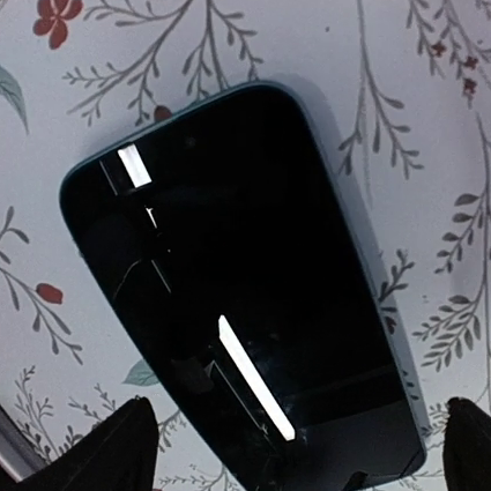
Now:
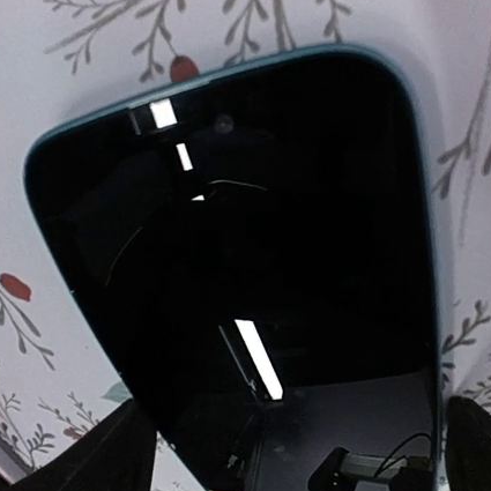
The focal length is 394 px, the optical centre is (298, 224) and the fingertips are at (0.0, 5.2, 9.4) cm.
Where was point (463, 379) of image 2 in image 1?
[408, 321]
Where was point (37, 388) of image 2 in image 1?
[67, 387]
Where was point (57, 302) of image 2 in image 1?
[85, 298]
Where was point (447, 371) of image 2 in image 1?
[391, 314]
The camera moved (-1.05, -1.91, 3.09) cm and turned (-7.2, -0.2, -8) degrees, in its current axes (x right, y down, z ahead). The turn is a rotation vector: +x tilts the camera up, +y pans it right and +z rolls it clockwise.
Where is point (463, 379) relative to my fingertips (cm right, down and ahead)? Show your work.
Match in image 1: (408, 321)
Lens distortion: too large to triangulate
Estimated depth ≈ 8.8 cm
Right of the camera ≈ 4.1 cm
Down from the camera ≈ 3.9 cm
Offset = (right, down, depth) − fingertips = (4.1, 3.9, 8.8) − (0.0, 5.2, 9.4) = (4.1, -1.3, -0.6) cm
Is that point where the fingertips would close? maybe
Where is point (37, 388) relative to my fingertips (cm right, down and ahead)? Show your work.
Match in image 1: (67, 387)
Lens distortion: too large to triangulate
Estimated depth ≈ 9.9 cm
Right of the camera ≈ -8.3 cm
Down from the camera ≈ 5.2 cm
Offset = (right, down, depth) − fingertips = (-8.3, 5.2, 9.9) − (0.0, 5.2, 9.4) = (-8.3, 0.0, 0.5) cm
Is that point where the fingertips would close? no
